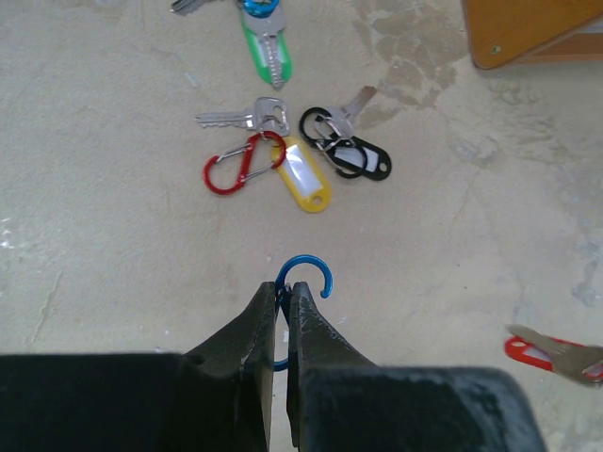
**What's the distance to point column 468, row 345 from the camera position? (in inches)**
Somewhere near 10.6 inches.

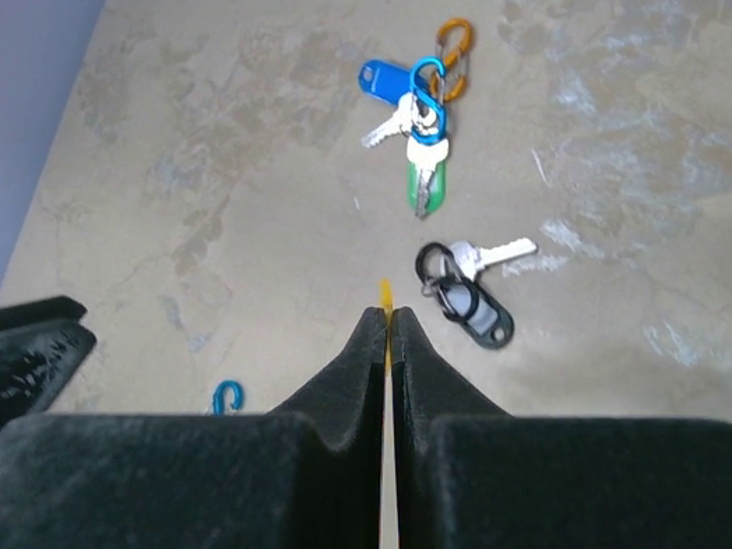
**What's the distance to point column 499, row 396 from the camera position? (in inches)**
Somewhere near 10.6 inches.

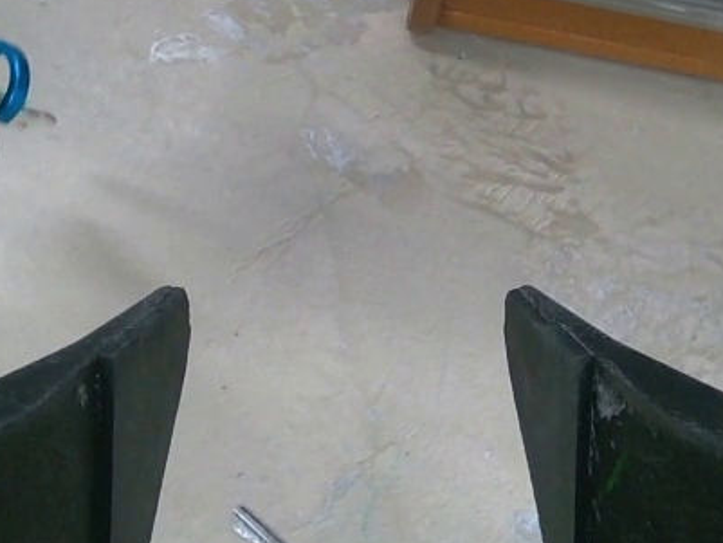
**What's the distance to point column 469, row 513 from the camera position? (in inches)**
Somewhere near 10.6 inches.

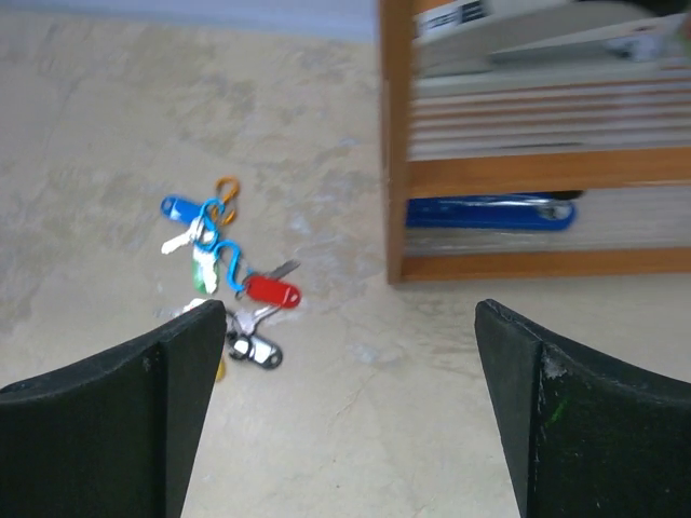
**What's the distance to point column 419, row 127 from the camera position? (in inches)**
Somewhere near 10.3 inches.

